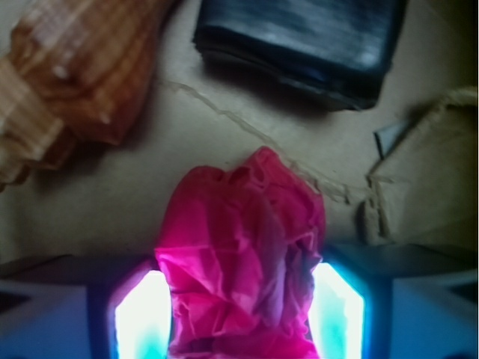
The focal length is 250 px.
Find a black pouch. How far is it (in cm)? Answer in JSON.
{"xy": [299, 37], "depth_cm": 4.6}
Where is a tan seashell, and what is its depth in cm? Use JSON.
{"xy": [67, 83], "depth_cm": 3.8}
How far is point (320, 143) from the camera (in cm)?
7.4
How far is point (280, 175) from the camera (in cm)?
7.1
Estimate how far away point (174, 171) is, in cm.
7.3
